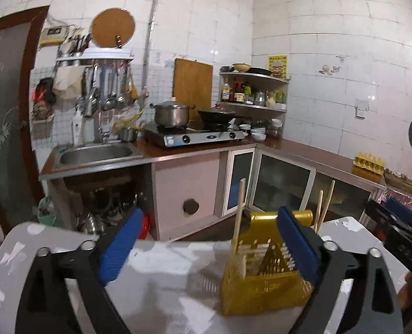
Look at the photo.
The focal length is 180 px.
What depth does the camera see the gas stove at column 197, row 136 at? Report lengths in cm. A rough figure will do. About 117 cm
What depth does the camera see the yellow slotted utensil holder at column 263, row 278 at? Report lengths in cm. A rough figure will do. About 18 cm
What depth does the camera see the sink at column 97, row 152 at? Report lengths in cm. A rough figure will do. About 96 cm
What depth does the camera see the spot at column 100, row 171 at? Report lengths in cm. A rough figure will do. About 84 cm
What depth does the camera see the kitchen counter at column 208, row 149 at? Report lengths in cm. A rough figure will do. About 117 cm
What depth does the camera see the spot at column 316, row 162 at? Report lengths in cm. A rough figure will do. About 110 cm
